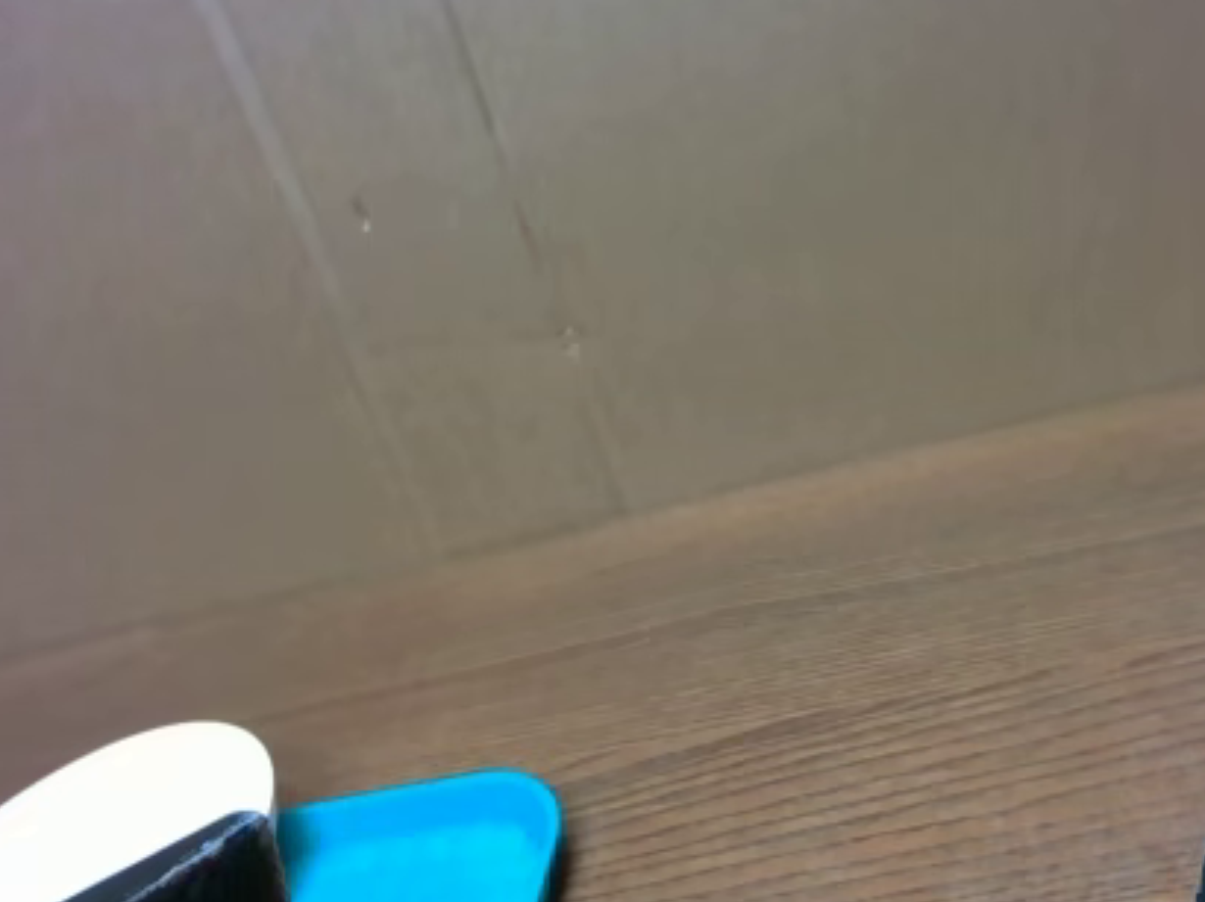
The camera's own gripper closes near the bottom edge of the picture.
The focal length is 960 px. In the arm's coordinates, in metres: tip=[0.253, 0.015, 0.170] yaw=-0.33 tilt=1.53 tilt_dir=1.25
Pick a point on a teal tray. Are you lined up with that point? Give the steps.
Teal tray: pixel (421, 859)
Going straight down, the gripper lands: below the image
Offset right in the image: about -0.188 m
Offset up in the image: about 0.215 m
Image right, in the arm's axes = (cos(yaw), sin(yaw)) = (cos(-0.33), sin(-0.33)) = (0.946, -0.324)
Image up, in the arm's axes = (-sin(yaw), cos(yaw)) = (0.324, 0.946)
Move = offset right * image right + offset up * image up = -0.188 * (0.946, -0.324) + 0.215 * (0.324, 0.946) = (-0.108, 0.264) m
Goal = tip + move = (0.253, 0.015) + (-0.108, 0.264) = (0.145, 0.279) m
Distance to move = sqrt((-0.108)^2 + 0.264^2) = 0.285 m
Lined up (within 0.02 m)? 0.285 >= 0.02, so no
